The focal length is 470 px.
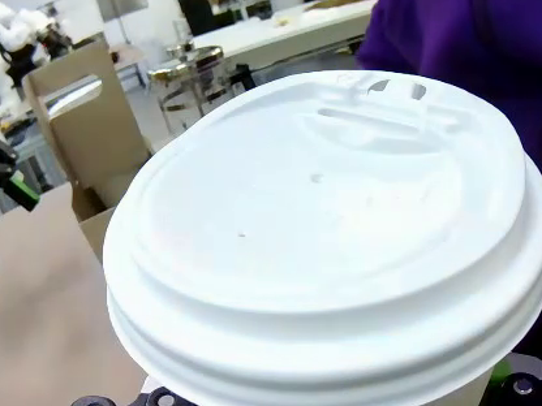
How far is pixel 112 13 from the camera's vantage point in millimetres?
5542

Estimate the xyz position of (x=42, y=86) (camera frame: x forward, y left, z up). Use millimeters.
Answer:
(424, 227, 113)

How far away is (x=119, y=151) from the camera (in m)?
0.478

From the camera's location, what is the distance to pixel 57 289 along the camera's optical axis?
0.492m

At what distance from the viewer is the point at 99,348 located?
389mm

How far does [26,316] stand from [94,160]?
186 mm

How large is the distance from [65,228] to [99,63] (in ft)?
0.924

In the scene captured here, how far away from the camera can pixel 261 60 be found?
146.6cm

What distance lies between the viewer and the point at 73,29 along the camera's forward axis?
214.10 inches

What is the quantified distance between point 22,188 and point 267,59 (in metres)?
1.140

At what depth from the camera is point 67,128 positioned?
0.443 m

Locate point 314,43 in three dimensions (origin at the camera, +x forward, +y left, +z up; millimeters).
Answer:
(1489, -136, 520)

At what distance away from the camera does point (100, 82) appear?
1.455 ft

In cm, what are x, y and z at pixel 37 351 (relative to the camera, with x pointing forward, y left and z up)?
(40.7, 22.8, -14.2)

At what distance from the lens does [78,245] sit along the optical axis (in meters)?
0.571

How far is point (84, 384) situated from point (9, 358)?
11.9 cm
